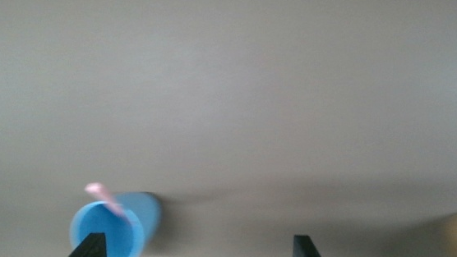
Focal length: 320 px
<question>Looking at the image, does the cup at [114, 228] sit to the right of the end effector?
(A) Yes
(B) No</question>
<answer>B</answer>
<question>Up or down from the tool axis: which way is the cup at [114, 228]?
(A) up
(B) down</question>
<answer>B</answer>
